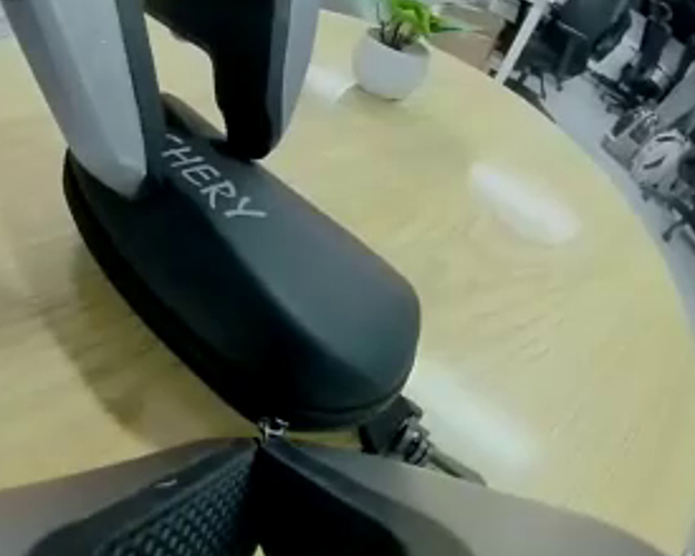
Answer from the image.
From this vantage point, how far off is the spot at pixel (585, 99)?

about 335.3 centimetres

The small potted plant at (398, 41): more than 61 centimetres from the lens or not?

no

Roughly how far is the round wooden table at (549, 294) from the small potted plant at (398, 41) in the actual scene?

about 20.7 centimetres

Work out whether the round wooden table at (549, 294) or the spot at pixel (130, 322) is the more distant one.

the round wooden table at (549, 294)

